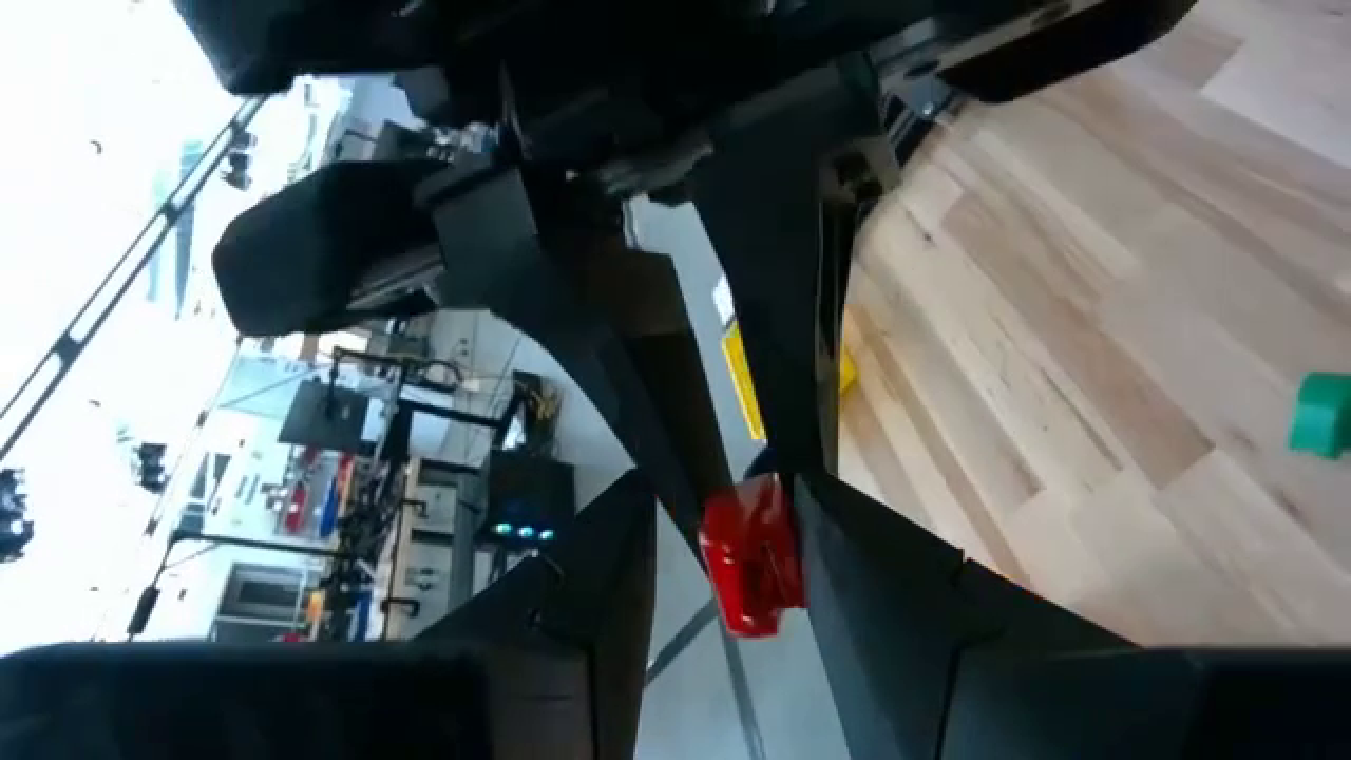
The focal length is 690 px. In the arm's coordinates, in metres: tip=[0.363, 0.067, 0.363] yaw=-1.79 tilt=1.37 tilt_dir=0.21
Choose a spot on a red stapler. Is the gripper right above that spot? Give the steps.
Red stapler: pixel (752, 568)
Spot straight below the gripper: (759, 509)
Gap right in the picture ≈ -0.006 m
Gap up in the picture ≈ -0.007 m
Picture right, in the arm's axes = (cos(yaw), sin(yaw)) = (cos(-1.79), sin(-1.79)) = (-0.217, -0.976)
Picture up, in the arm's axes = (-sin(yaw), cos(yaw)) = (0.976, -0.217)
Move = gap right × picture right + gap up × picture up = -0.006 × (-0.217, -0.976) + (-0.007) × (0.976, -0.217) = (-0.006, 0.007) m
New position = tip + move = (0.363, 0.067) + (-0.006, 0.007) = (0.357, 0.074) m
Length of the move = √((-0.006)² + 0.007²) = 0.009 m
Lined up (within 0.02 m)? 0.009 < 0.02, so yes
